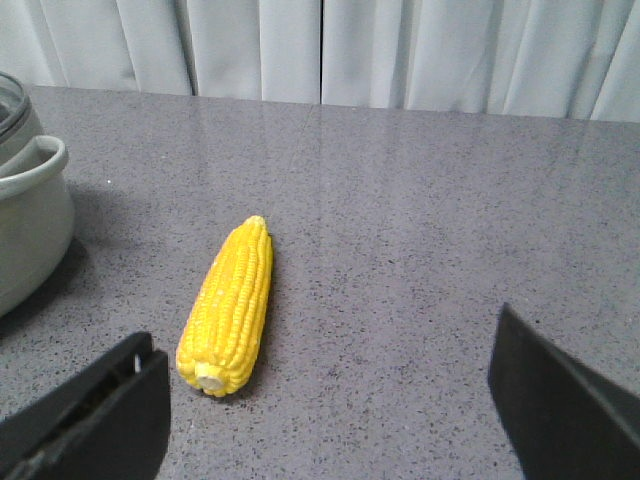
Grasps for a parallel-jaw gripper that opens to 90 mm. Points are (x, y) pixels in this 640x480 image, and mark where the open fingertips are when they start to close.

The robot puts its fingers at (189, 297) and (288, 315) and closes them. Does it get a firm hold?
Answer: Yes

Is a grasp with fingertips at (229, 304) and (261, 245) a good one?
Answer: No

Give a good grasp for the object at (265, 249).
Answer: [[197, 290], [283, 296]]

